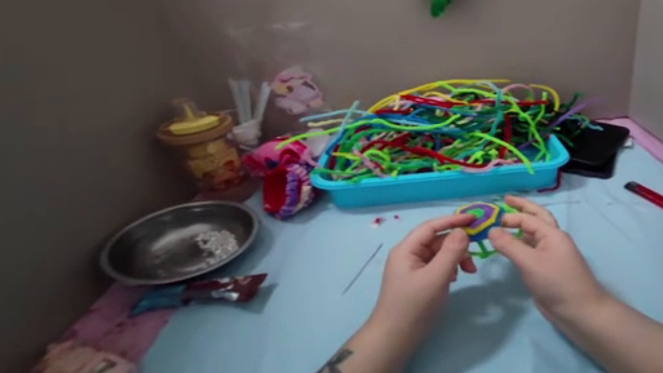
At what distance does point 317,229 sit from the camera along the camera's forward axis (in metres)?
0.62

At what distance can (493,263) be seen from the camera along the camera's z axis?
1.559 ft

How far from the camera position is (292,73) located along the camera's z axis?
697 mm

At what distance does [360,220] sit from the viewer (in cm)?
61.1

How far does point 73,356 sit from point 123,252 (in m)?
0.14

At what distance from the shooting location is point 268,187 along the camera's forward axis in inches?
26.66

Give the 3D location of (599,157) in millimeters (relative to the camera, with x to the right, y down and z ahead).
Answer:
(410, -42, 567)

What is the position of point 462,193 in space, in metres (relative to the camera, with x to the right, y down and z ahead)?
(0.178, 0.020, 0.573)

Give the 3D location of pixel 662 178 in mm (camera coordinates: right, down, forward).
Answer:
(474, 5, 508)

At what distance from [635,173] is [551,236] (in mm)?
322

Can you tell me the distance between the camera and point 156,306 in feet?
1.88

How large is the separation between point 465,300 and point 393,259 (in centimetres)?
12.0

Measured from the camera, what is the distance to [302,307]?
511 millimetres

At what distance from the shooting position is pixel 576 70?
2.697 ft

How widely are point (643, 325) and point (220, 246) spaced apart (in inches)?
19.42

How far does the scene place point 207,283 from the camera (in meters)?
0.54
